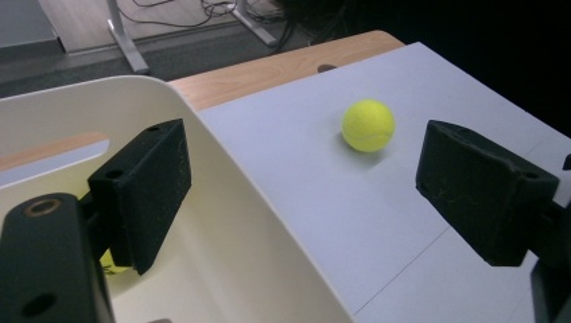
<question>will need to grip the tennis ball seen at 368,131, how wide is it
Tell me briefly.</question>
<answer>About 6.3cm.</answer>
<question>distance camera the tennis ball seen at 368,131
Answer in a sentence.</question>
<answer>I'd say 34.9cm.</answer>
